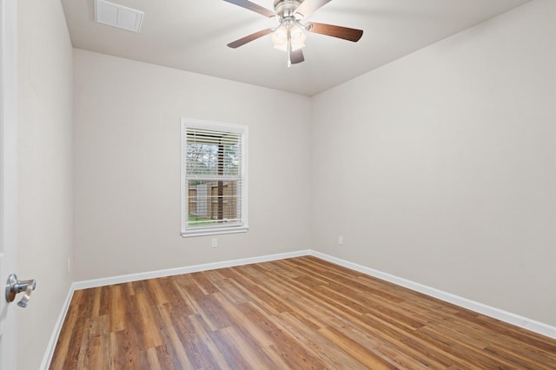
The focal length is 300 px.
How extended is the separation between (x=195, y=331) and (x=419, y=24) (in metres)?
3.43

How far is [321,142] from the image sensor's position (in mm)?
4883

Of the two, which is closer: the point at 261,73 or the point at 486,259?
the point at 486,259

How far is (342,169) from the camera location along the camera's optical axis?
445 cm

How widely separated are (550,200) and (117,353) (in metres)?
3.51

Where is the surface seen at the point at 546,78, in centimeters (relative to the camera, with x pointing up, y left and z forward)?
(86, -217, 240)

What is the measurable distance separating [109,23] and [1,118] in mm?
2635

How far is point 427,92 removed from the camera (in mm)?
3279

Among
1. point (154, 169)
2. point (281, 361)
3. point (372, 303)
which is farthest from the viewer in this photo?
point (154, 169)

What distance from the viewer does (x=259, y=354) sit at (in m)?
2.10

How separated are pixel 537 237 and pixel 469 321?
91cm

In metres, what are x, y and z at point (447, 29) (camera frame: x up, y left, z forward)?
(1.53, -1.66, 2.90)

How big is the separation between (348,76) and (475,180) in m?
2.19

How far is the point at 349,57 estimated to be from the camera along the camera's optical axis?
3570 millimetres

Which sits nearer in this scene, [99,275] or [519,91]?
[519,91]

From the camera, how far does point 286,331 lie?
95.8 inches

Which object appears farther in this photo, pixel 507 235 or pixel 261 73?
pixel 261 73

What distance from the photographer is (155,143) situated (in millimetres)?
3842

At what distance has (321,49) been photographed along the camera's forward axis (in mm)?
3400

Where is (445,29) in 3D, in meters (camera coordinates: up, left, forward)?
(1.53, -1.65, 2.92)

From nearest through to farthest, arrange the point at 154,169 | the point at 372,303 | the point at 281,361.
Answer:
1. the point at 281,361
2. the point at 372,303
3. the point at 154,169

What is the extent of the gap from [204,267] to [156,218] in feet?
3.10

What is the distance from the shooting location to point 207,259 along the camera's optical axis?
417cm
